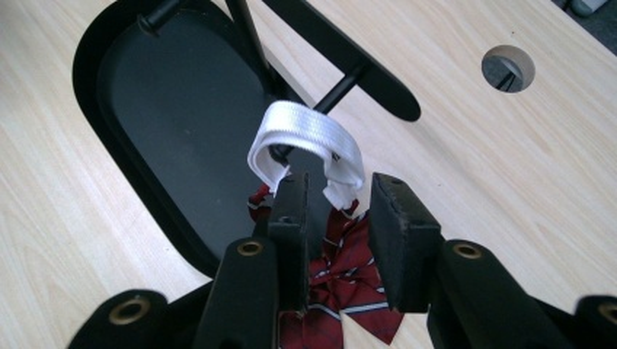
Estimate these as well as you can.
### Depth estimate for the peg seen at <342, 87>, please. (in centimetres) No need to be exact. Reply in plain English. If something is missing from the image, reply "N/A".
From the lens, the peg seen at <342, 87> is about 11 cm away.

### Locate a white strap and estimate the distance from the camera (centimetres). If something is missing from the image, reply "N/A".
<306, 131>, 10 cm

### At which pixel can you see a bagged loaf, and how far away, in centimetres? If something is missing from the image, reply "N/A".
N/A

